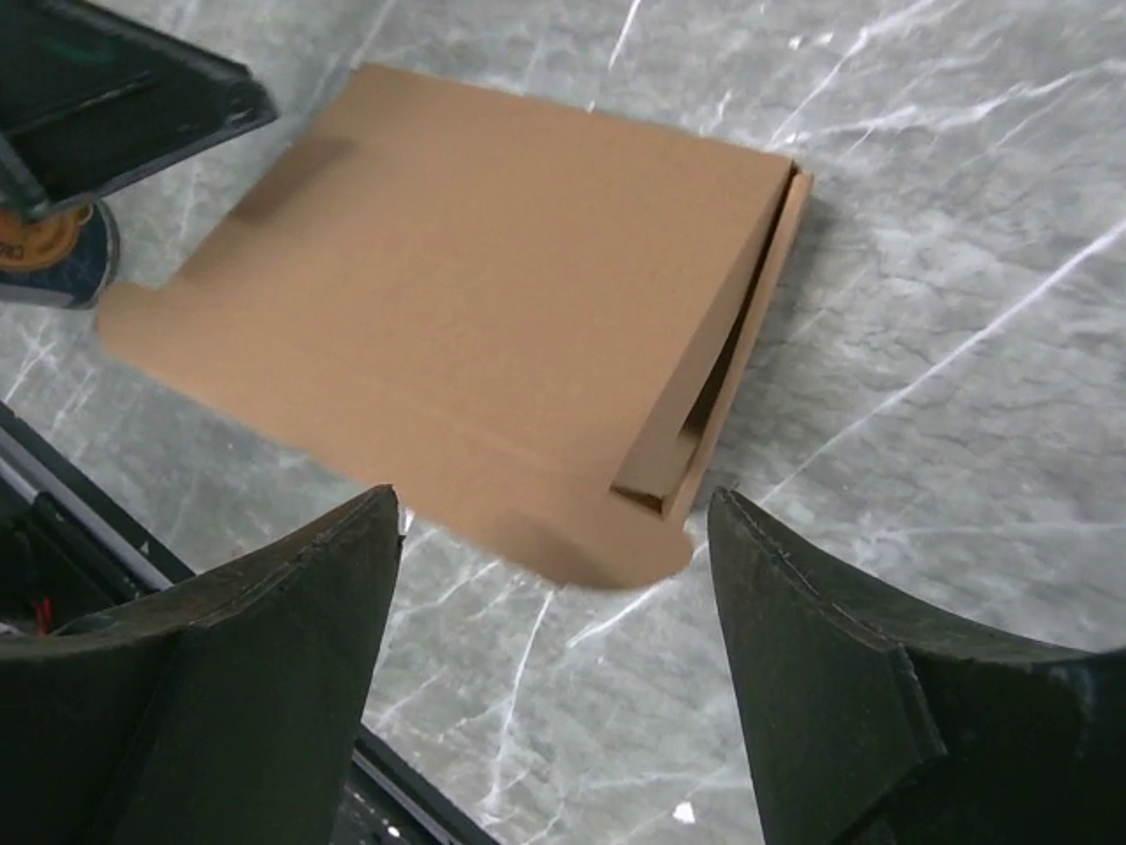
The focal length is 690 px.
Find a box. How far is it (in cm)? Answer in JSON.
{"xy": [482, 298], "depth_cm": 22.0}
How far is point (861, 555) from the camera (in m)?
0.252
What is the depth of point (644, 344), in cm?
20.4
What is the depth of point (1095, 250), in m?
0.221
